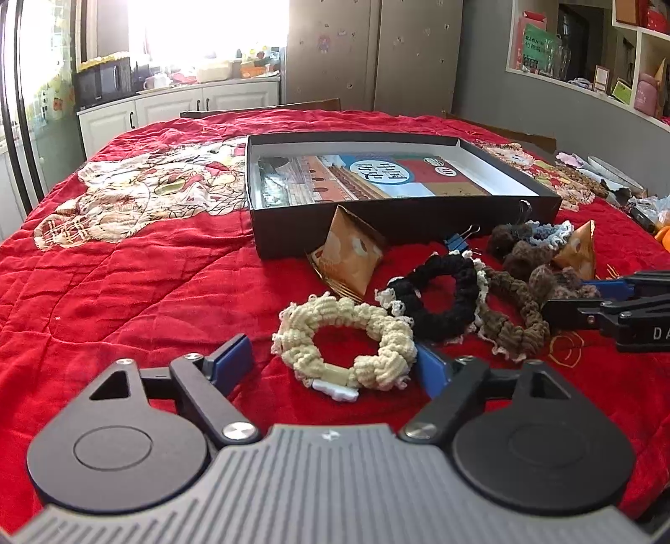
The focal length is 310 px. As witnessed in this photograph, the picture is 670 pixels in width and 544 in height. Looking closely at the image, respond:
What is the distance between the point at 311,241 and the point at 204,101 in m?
1.79

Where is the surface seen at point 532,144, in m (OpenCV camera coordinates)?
(0.630, -0.379, 0.776)

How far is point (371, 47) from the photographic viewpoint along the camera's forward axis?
4.076 feet

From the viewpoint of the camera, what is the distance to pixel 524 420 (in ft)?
0.18

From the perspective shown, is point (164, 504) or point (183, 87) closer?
point (164, 504)

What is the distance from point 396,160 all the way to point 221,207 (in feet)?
0.79

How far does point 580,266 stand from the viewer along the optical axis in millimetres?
217

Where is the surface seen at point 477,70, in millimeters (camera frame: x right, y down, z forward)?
(769, -1037, 1280)

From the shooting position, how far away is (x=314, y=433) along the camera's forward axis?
0.196ft

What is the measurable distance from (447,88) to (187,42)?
1.78 metres

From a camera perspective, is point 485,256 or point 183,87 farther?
point 183,87

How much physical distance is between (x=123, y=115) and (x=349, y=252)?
2022 mm

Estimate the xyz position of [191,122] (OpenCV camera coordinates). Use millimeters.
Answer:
(-294, -300, 555)

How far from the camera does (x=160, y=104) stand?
1.48m

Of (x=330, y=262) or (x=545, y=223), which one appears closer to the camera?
(x=330, y=262)

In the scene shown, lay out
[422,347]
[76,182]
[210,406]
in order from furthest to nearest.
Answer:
1. [76,182]
2. [422,347]
3. [210,406]

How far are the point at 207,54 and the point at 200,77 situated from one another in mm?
367

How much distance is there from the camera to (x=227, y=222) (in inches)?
10.50

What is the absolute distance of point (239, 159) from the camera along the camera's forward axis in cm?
39.7

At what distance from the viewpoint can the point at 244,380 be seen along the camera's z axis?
14.4cm

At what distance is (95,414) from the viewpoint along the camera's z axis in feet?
0.18

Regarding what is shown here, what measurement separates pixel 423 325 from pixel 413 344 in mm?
32

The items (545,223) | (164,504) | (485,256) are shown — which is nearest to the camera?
(164,504)
